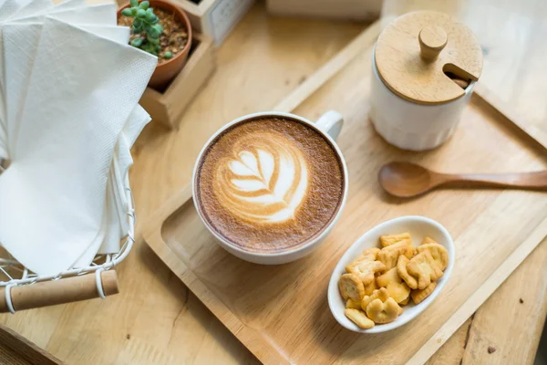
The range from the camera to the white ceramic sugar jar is 61.0 cm.
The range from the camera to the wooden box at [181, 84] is 67.5 cm.
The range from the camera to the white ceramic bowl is 62.4 cm.
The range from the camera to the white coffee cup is 59.1 cm.
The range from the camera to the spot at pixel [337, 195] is 60.8 cm.
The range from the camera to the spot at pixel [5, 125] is 60.4 cm.
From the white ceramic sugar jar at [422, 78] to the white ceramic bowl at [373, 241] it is 11.8 cm.
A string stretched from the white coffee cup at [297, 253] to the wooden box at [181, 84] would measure 17.1 cm.
